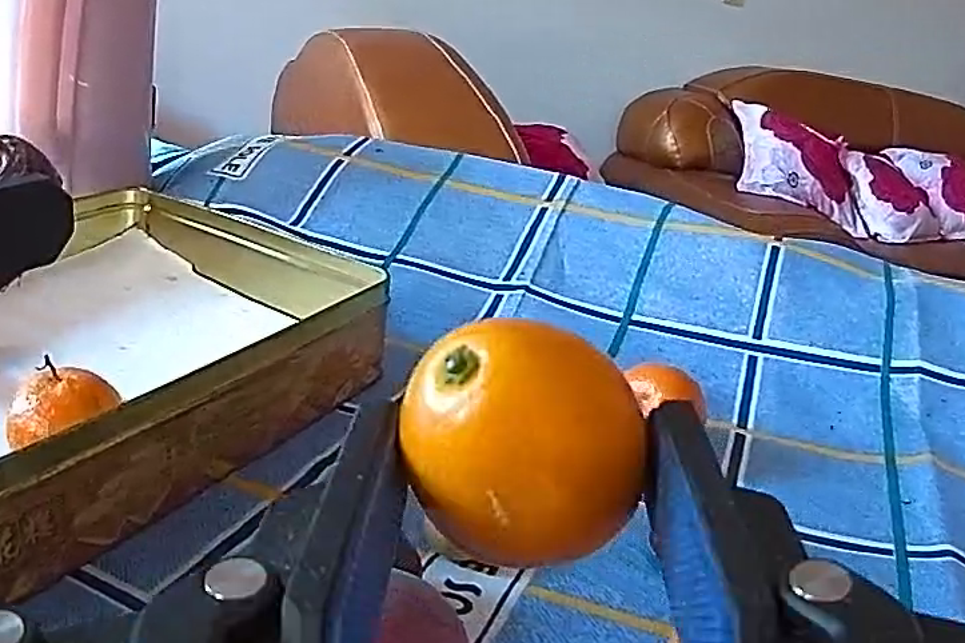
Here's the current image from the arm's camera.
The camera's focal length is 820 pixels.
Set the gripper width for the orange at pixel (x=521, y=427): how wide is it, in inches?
1.3 in

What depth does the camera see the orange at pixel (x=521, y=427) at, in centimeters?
9.9 cm

